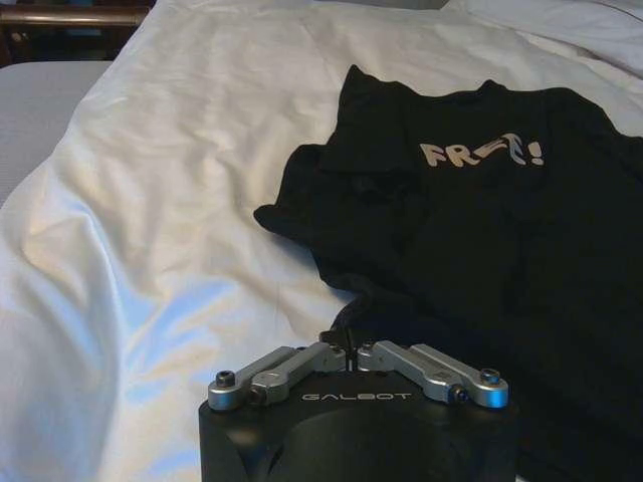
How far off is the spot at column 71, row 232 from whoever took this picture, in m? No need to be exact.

0.34 metres

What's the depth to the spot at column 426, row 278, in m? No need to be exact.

0.29 metres

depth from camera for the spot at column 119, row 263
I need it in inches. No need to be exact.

13 inches

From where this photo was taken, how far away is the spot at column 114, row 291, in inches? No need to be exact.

12 inches

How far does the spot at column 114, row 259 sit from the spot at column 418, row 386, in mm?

278 millimetres

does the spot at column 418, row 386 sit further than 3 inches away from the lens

Yes

